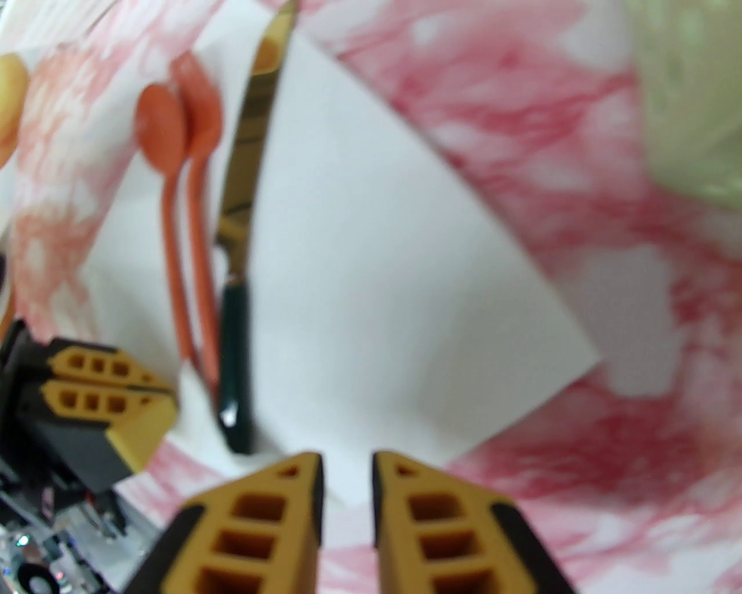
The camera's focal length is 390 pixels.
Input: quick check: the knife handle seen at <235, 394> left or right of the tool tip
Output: Left.
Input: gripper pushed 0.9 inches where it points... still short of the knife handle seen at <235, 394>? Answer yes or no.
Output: Yes.
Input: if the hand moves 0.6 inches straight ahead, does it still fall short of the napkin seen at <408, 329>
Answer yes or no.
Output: Yes.
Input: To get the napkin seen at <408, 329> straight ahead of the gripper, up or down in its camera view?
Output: Up.
